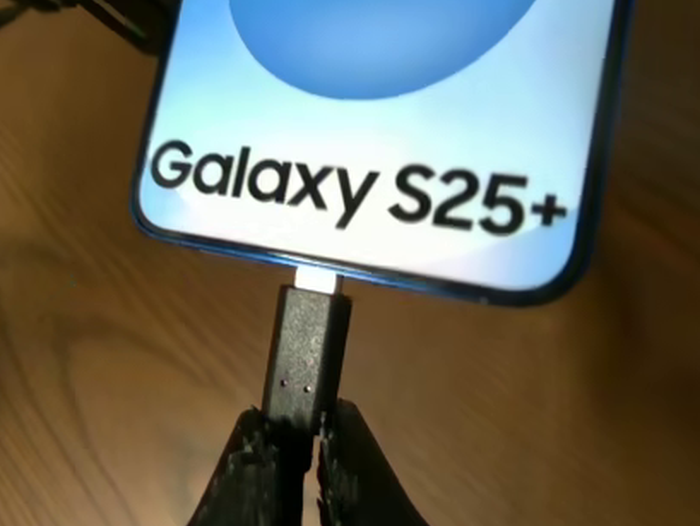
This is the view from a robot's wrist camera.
From the fingertips, the distance to the charger near (307,346) comes to 2 cm.
In the plane perpendicular to the gripper's axis, the tool must move to align with the phone near (375,88) by 1 cm right and 6 cm up.
